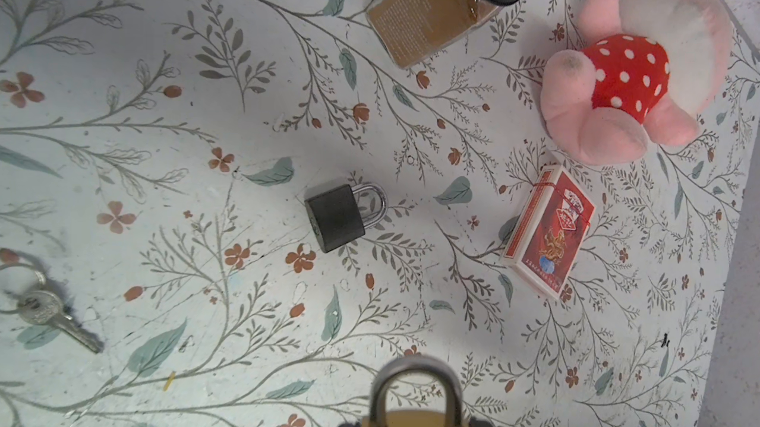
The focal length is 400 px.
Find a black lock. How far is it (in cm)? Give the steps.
Pixel: (334, 213)
Edge pixels: (339, 186), (359, 237)
Apparent size = sqrt((359 - 339)^2 + (237 - 186)^2) = 55 px
Actual size: about 3.2 cm
Depth = focal length * actual size / apparent size = 400 * 3.2 / 55 = 23.3 cm
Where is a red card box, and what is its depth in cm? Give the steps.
Pixel: (552, 228)
Edge pixels: (527, 281), (574, 179)
Apparent size = sqrt((574 - 527)^2 + (281 - 179)^2) = 112 px
Actual size: about 9.1 cm
Depth = focal length * actual size / apparent size = 400 * 9.1 / 112 = 32.5 cm
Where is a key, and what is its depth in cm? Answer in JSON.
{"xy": [41, 304], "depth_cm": 18.0}
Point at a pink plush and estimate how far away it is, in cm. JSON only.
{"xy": [627, 92], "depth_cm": 29.6}
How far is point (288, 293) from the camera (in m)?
0.24
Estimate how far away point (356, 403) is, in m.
0.26
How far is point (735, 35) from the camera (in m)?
0.51
